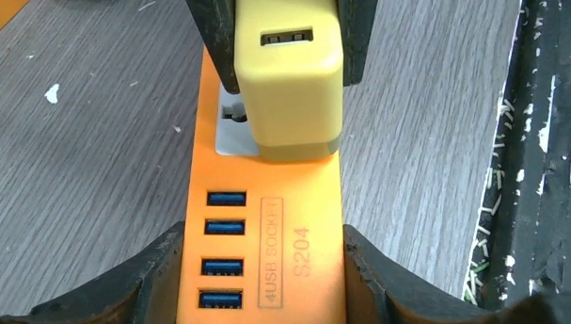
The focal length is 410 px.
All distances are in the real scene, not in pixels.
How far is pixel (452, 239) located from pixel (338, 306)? 2.6 inches
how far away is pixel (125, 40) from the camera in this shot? 7.8 inches
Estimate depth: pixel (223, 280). 4.5 inches
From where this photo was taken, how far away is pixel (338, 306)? 4.4 inches
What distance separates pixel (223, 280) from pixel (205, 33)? 2.6 inches
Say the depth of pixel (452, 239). 6.1 inches
